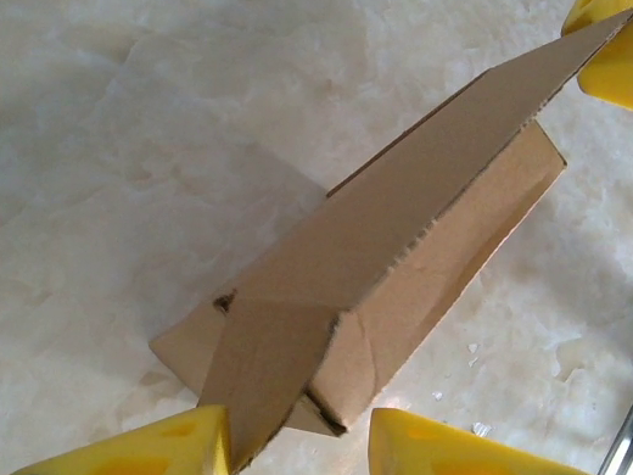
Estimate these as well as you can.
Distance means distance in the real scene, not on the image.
the spot at [194, 378] → the spot at [251, 247] length: 3.5 inches.
distance camera to the spot at [339, 169]: 13.4 inches.
the spot at [623, 280] camera range: 17.4 inches.
